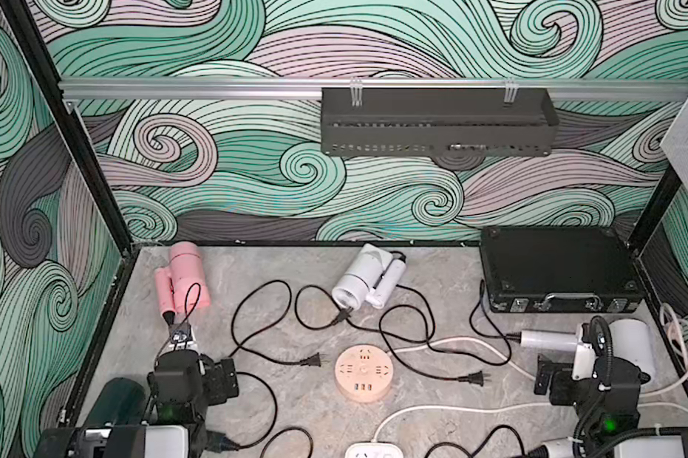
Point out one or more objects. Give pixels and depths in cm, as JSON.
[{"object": "black cord of pink dryer", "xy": [180, 326], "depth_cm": 84.5}, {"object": "black cord of white dryer", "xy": [470, 377], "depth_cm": 99.5}, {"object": "dark green hair dryer", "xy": [120, 401], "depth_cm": 92.4}, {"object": "pink hair dryer", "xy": [181, 288], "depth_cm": 110.4}, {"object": "pink round power strip", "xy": [363, 373], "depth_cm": 98.6}, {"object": "white hair dryer", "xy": [632, 339], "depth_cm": 99.6}]
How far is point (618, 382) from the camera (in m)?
0.72
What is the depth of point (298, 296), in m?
1.13
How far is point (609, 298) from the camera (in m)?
1.06
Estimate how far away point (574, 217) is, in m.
1.23
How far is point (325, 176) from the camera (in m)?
1.15
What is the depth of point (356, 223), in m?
1.23
